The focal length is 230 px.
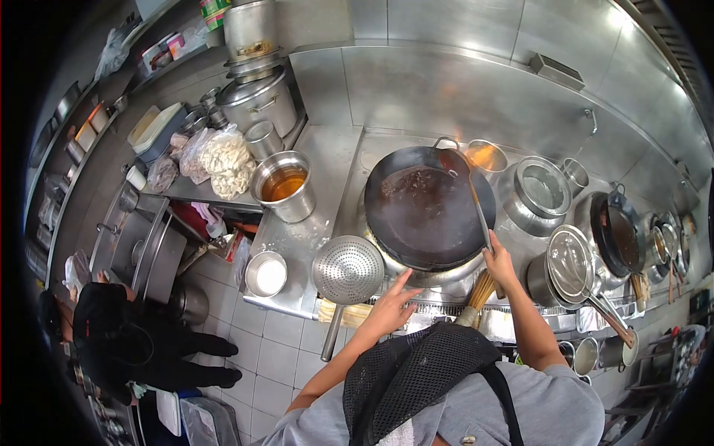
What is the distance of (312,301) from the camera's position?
72.2 cm

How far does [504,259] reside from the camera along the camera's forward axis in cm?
50.2

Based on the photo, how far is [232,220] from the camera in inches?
58.07

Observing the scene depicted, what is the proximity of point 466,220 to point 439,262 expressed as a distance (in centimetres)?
19.9

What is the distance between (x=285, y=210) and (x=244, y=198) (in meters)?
0.26

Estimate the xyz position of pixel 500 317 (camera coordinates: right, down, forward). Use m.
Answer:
(0.383, 0.308, 0.597)

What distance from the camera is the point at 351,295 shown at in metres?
0.74

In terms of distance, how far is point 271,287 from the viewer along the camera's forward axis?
2.291 ft

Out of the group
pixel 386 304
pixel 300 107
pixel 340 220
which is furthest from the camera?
pixel 300 107

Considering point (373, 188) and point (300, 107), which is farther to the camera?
point (300, 107)

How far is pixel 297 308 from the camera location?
0.71m

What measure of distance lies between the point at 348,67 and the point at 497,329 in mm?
1153

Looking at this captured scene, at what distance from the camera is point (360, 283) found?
2.565ft

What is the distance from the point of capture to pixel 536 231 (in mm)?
807

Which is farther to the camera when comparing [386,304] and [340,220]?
[340,220]

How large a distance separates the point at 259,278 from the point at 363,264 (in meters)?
0.38

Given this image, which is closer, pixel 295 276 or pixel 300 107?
pixel 295 276

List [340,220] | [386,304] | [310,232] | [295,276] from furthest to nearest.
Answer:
1. [340,220]
2. [310,232]
3. [295,276]
4. [386,304]

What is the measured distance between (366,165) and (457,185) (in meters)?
0.45

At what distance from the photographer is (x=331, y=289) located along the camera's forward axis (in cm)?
76.3

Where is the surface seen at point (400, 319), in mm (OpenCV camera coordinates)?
(51, 228, 487)

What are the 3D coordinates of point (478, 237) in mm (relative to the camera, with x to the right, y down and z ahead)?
(314, 59, 672)

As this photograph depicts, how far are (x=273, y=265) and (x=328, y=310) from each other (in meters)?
0.24
